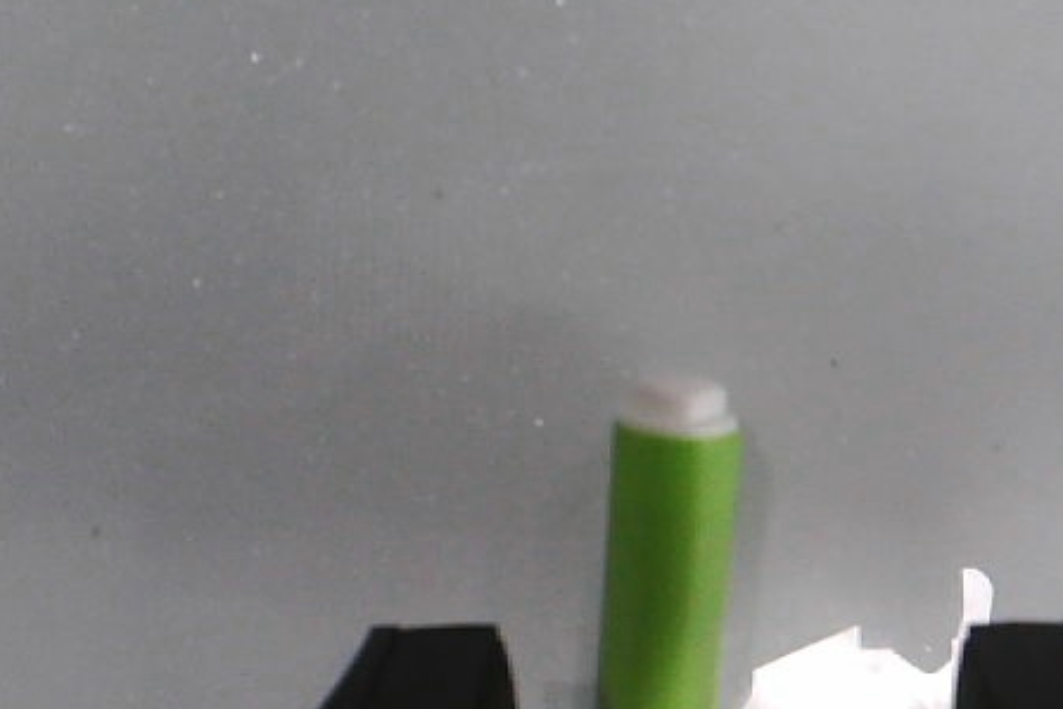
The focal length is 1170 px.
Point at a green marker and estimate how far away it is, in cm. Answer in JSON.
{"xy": [675, 487], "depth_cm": 14.8}
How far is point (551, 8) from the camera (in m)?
0.144
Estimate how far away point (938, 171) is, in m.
0.149
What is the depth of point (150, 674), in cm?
15.4
